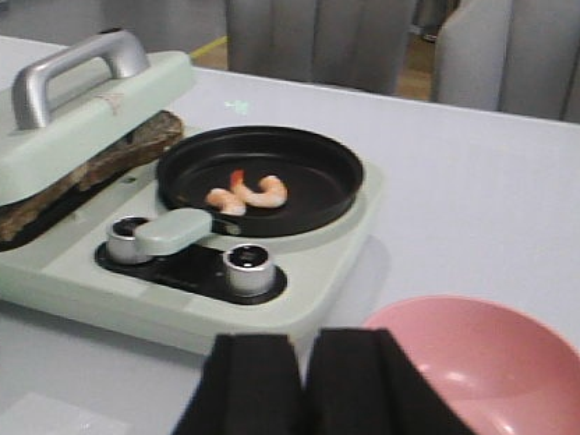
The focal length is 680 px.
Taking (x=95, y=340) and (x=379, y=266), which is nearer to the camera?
(x=95, y=340)

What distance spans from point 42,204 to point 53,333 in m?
0.09

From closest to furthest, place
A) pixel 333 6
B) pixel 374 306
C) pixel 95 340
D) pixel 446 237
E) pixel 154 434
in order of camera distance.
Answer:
1. pixel 154 434
2. pixel 95 340
3. pixel 374 306
4. pixel 446 237
5. pixel 333 6

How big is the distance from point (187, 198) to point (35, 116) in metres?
0.13

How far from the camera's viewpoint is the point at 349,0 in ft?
5.74

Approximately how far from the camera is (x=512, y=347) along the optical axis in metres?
0.42

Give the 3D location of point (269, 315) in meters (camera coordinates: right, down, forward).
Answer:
(-0.012, 0.058, 0.410)

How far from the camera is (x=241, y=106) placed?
2.869ft

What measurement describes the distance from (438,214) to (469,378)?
245 mm

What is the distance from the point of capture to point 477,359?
42.6 cm

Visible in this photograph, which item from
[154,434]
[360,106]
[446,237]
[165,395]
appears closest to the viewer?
[154,434]

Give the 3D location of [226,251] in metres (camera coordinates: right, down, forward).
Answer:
(-0.040, 0.022, 0.434)

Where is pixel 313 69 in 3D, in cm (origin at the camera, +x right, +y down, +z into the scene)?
(6.3, -40.4, 185.5)

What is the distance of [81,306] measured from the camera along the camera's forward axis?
44.1 centimetres

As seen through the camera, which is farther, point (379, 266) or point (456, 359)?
point (379, 266)

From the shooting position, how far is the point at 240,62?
1783 mm

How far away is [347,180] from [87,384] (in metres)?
0.25

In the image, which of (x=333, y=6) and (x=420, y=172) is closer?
(x=420, y=172)

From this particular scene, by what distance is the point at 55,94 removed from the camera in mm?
536

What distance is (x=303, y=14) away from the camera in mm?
1785

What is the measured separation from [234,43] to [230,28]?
0.131 feet

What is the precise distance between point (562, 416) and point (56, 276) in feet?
1.01

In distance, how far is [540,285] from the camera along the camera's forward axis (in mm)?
552
